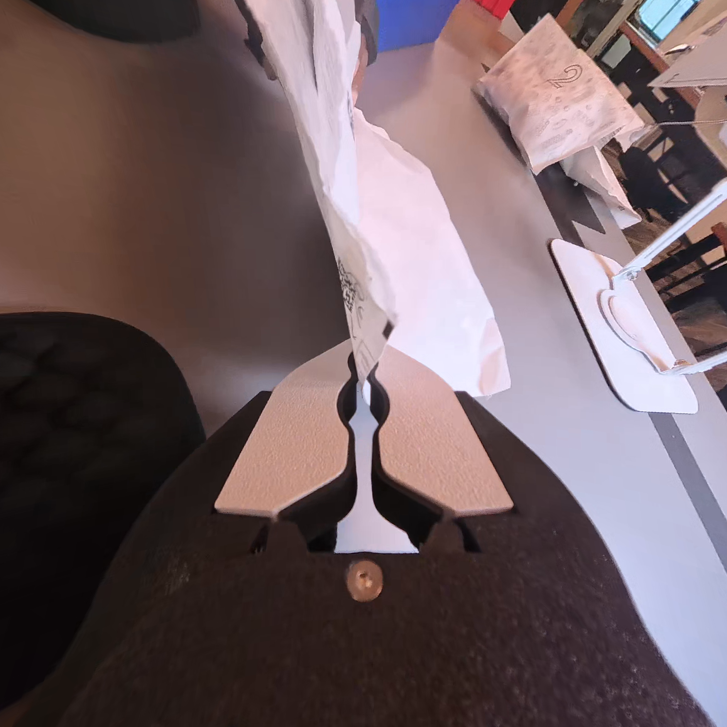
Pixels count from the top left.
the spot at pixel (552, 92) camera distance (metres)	0.438
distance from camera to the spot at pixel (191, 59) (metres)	0.254
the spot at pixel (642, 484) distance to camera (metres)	0.267
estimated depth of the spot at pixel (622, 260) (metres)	0.470
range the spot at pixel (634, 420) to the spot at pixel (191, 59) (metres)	0.511
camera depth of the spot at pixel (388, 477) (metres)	0.070
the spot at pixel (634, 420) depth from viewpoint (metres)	0.304
